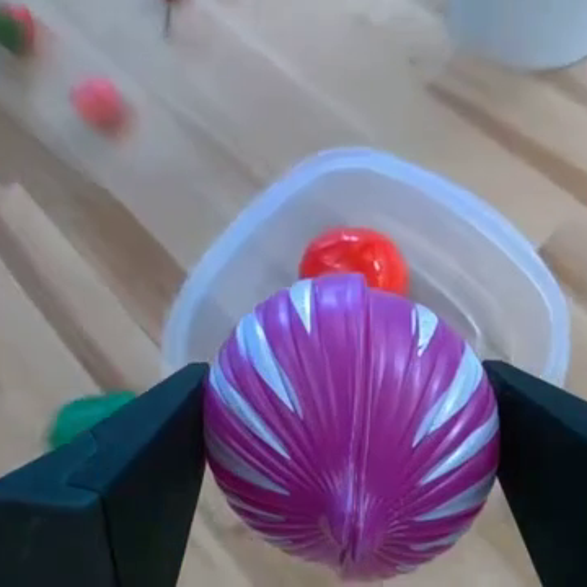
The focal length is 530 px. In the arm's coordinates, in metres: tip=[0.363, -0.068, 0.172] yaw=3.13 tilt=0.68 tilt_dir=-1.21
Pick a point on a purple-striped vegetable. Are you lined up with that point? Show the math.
Purple-striped vegetable: pixel (351, 419)
Going straight down, the gripper lands at: (351, 387)
Error right in the image ≈ 0.005 m
Error up in the image ≈ -0.008 m
Image right, in the arm's axes = (cos(yaw), sin(yaw)) = (cos(3.13), sin(3.13)) = (-1.000, 0.012)
Image up, in the arm's axes = (-sin(yaw), cos(yaw)) = (-0.012, -1.000)
Move = error right · image right + error up · image up = 0.005 · (-1.000, 0.012) + (-0.008) · (-0.012, -1.000) = (-0.005, 0.008) m
Goal = tip + move = (0.363, -0.068) + (-0.005, 0.008) = (0.358, -0.060) m
Distance to move = √((-0.005)² + 0.008²) = 0.009 m
Lined up (within 0.02 m)? 0.009 < 0.02, so yes
